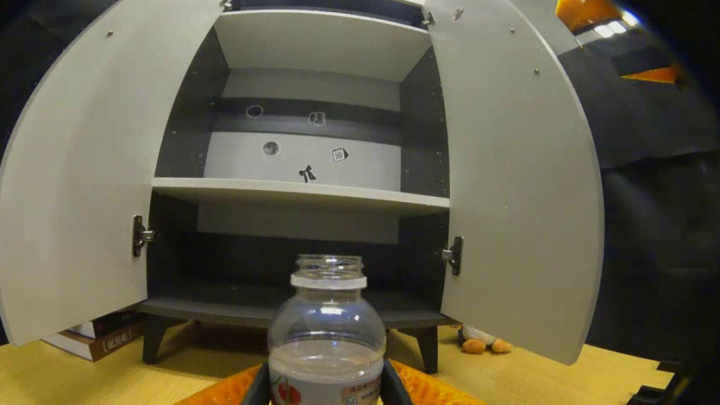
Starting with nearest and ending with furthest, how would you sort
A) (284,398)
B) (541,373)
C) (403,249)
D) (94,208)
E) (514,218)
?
(284,398), (94,208), (514,218), (541,373), (403,249)

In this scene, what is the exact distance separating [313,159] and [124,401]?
64.5 cm

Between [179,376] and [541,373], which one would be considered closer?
[179,376]

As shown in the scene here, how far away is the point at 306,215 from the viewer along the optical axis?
1.960 feet

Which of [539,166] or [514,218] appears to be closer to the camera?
[539,166]

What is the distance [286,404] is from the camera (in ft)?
0.299

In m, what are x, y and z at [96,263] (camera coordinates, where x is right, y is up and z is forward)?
(-0.261, -0.056, 0.173)

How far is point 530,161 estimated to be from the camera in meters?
0.260

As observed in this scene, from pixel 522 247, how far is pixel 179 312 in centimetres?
43.1

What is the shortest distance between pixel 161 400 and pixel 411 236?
0.543 metres

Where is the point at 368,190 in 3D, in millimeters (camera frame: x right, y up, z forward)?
(12, 20, 390)

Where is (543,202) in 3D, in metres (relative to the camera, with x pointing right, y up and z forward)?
(0.189, 0.008, 0.239)

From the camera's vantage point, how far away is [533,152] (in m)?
0.256

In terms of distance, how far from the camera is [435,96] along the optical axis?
499 millimetres

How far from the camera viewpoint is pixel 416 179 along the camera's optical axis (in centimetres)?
58.8

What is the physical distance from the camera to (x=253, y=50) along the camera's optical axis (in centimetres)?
55.1

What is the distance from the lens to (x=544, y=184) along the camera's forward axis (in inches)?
9.41

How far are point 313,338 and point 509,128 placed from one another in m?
0.330

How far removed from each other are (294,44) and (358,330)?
26.72 inches

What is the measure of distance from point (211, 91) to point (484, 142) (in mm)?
572

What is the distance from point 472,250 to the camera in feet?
1.137

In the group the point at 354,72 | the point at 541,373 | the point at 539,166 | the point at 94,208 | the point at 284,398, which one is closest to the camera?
the point at 284,398

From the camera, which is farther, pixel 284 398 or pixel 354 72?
pixel 354 72
